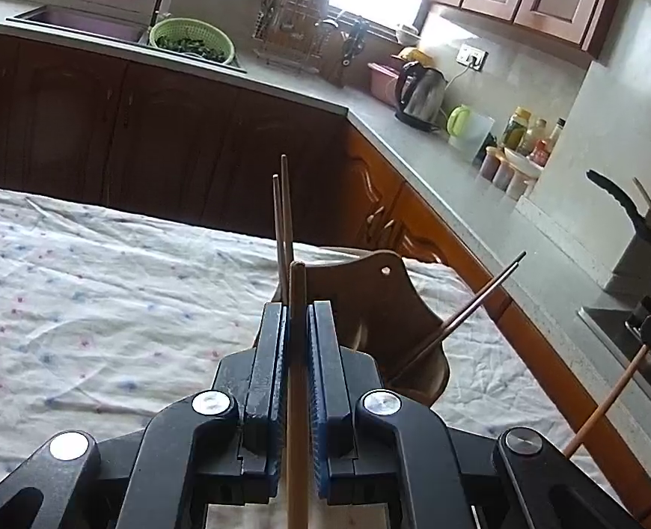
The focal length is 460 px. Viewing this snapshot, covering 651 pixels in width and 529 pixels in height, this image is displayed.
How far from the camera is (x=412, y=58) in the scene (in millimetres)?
1775

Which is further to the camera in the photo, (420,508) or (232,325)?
(232,325)

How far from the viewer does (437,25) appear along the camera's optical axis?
1.956 metres

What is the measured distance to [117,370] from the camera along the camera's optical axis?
380 millimetres

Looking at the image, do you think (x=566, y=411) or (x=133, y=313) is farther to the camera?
(x=566, y=411)

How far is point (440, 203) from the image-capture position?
0.976 meters

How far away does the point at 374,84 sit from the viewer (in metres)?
1.828

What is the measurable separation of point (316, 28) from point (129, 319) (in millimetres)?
1530

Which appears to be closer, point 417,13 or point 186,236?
point 186,236

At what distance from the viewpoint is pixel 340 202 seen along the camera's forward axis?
1.418m

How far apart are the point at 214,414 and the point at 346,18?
209.8 centimetres

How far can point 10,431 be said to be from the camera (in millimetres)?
280

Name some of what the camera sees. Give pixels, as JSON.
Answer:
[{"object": "upright wooden chopstick", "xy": [296, 455]}]

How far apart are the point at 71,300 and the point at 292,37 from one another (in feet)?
4.911

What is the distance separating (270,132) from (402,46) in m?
0.943

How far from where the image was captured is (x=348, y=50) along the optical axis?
1.669 meters

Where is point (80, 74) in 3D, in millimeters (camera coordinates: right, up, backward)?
(-715, 538, -1129)

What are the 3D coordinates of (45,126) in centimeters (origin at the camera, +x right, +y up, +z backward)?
(-86.2, 40.3, -118.7)
